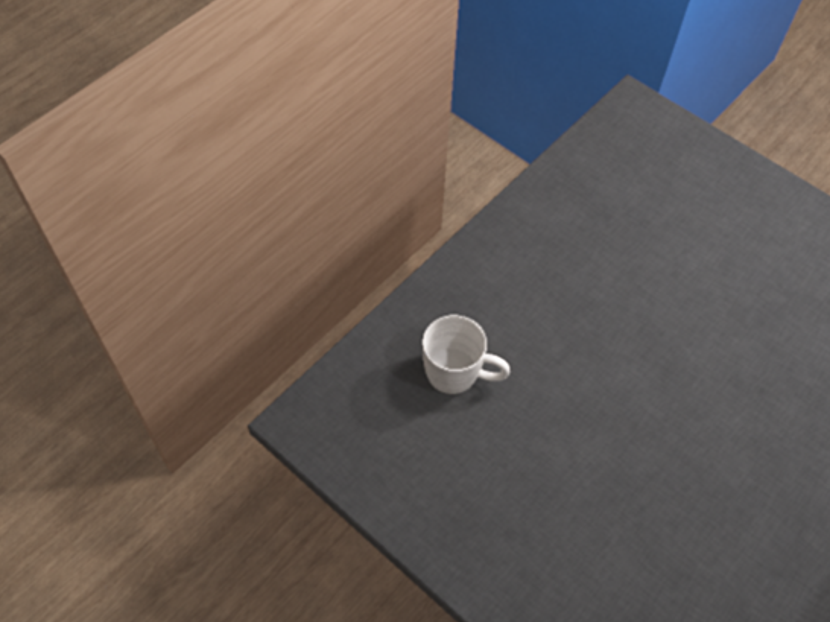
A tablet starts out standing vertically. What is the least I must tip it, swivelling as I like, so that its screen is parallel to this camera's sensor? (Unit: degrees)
about 59 degrees
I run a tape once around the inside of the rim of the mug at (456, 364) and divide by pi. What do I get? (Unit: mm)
about 75 mm
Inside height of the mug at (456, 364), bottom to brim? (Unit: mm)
about 73 mm
